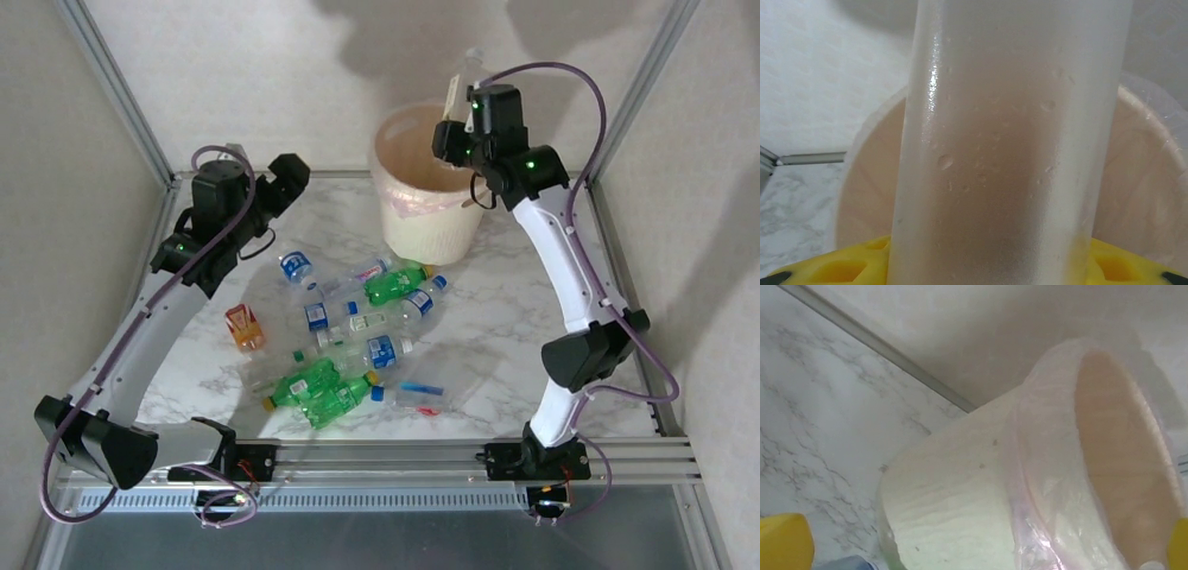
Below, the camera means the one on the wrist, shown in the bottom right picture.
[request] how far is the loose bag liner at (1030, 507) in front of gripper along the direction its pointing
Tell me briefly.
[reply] The axial distance from the jaws to the loose bag liner at (1030, 507) is 0.154m.
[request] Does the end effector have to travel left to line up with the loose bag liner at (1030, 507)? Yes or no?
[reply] No
